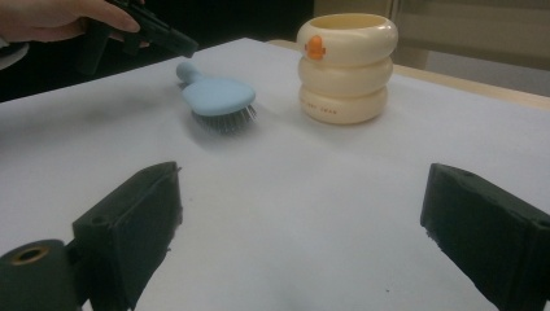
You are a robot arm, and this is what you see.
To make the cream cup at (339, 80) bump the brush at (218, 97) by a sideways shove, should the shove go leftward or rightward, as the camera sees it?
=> leftward
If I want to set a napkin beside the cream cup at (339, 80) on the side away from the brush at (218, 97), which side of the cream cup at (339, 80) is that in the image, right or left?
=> right
